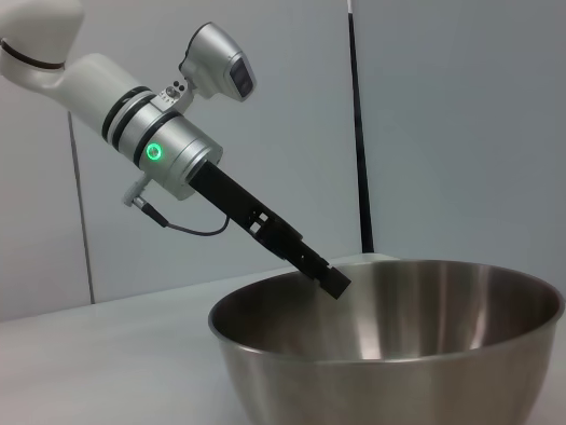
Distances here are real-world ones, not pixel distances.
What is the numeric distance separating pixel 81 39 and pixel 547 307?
63.8 centimetres

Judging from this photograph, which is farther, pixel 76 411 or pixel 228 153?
pixel 228 153

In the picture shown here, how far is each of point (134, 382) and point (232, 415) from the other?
0.401ft

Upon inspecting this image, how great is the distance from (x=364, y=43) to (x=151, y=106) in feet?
1.694

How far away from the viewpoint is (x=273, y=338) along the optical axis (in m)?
0.490

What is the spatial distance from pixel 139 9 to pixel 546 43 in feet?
1.595

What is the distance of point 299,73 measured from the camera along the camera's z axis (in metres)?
0.932

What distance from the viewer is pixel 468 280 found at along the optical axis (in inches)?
18.29

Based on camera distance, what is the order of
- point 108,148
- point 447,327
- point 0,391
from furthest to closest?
1. point 108,148
2. point 0,391
3. point 447,327

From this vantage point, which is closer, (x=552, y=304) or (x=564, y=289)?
(x=552, y=304)

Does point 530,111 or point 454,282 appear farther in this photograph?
point 530,111

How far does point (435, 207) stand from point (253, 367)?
56.2cm

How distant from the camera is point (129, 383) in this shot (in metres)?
0.570

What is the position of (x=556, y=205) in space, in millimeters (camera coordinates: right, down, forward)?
(286, -7, 686)

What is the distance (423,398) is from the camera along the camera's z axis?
0.322 meters

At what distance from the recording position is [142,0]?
0.829 meters

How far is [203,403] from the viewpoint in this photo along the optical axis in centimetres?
51.7

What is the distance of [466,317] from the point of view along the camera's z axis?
46.1cm

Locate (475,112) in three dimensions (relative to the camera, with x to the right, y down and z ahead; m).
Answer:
(0.226, -0.117, 0.765)

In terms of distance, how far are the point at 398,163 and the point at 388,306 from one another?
44.7cm

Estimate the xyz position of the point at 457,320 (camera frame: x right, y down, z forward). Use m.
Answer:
(0.124, 0.077, 0.465)

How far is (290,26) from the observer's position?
917 mm

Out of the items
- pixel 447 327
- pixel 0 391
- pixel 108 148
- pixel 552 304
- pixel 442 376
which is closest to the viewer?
pixel 442 376
